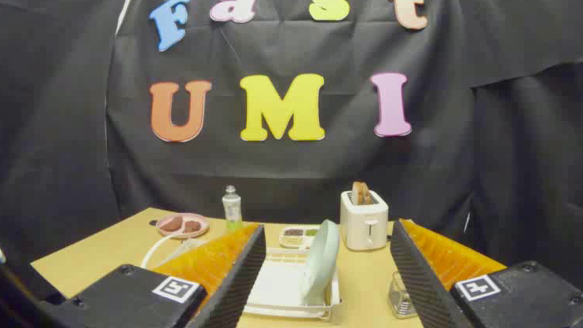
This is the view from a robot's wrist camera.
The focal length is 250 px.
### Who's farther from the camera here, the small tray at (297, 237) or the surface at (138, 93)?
The surface at (138, 93)

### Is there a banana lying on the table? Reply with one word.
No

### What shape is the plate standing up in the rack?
Round, seen nearly edge-on

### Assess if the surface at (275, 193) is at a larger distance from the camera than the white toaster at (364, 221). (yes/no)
Yes

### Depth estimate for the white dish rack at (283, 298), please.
470mm

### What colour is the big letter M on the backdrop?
The letter M is yellow.

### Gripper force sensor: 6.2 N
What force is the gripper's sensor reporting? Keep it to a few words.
6.2 N

